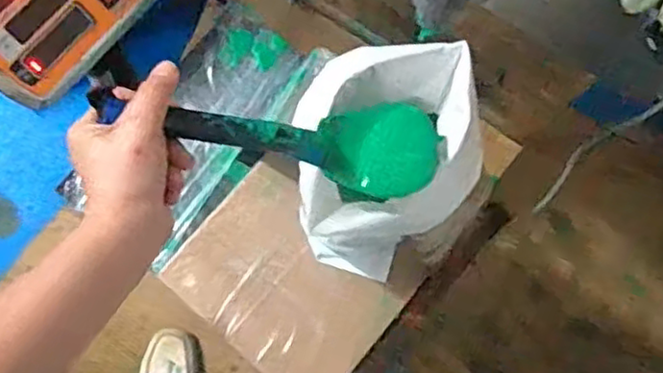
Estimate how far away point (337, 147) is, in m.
0.47
